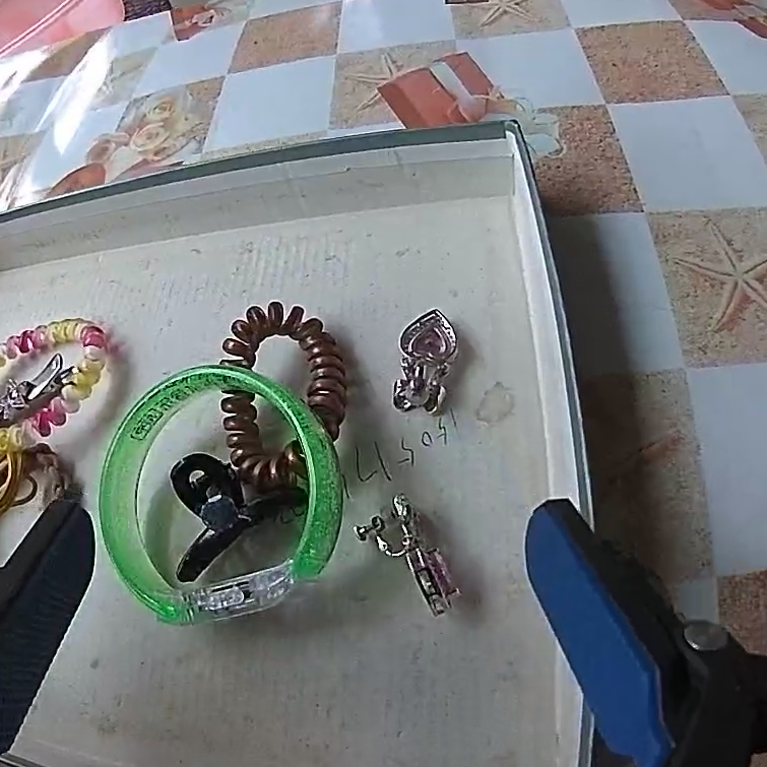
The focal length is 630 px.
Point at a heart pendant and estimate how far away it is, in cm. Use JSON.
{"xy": [427, 361], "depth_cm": 19.0}
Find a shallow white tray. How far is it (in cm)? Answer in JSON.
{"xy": [560, 361], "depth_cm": 15.6}
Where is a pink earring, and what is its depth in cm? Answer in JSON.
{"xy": [427, 556], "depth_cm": 15.0}
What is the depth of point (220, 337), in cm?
22.4
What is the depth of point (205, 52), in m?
0.353
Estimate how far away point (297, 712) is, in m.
0.148
